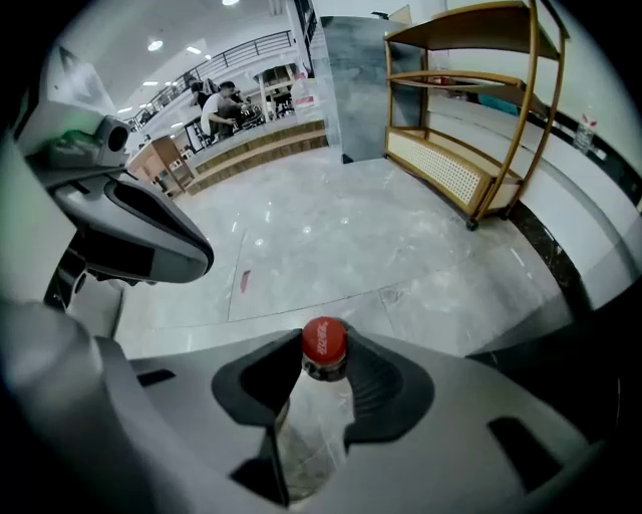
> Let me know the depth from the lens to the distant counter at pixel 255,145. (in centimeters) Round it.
Around 129 centimeters.
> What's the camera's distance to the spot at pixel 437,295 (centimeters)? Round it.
Around 31 centimeters.
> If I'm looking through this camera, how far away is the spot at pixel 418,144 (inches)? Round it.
Around 19 inches.
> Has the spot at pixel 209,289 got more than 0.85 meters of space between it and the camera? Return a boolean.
False
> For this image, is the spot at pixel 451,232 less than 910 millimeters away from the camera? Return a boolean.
True
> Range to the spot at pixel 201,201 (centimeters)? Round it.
Around 98 centimeters.
